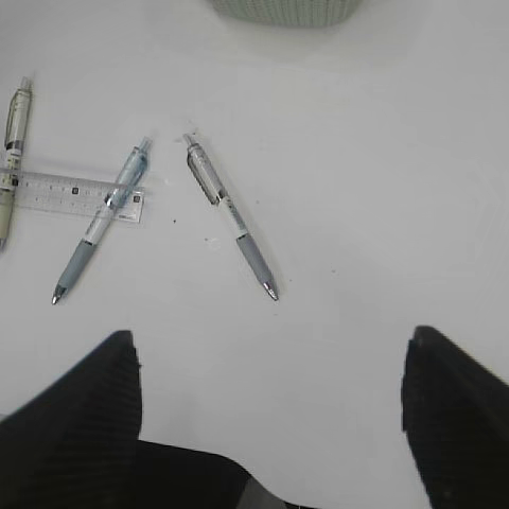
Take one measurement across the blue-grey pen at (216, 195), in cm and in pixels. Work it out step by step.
Physical span ≈ 15.1 cm
Edges: (183, 135), (275, 300)
Apparent span = sqrt((275 - 183)^2 + (300 - 135)^2) = 189 px
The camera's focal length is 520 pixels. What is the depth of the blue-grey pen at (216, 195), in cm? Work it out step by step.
Depth = focal length * physical span / apparent span = 520 * 15.1 / 189 = 41.5 cm
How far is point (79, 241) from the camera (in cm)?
42.0
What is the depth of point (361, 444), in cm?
38.2
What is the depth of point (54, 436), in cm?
7.7
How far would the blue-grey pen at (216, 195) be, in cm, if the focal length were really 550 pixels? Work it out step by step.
Depth = focal length * physical span / apparent span = 550 * 15.1 / 189 = 43.9 cm
